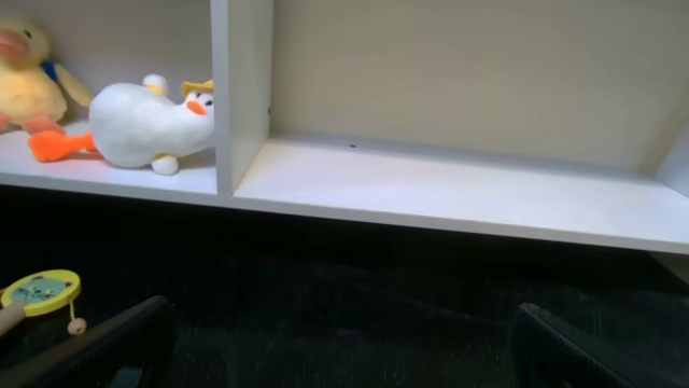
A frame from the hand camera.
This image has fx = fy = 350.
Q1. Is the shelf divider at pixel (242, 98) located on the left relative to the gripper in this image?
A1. yep

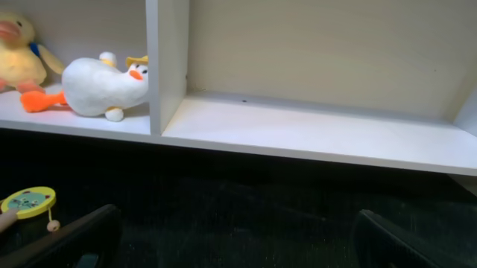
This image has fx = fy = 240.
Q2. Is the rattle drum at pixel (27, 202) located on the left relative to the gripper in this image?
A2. yep

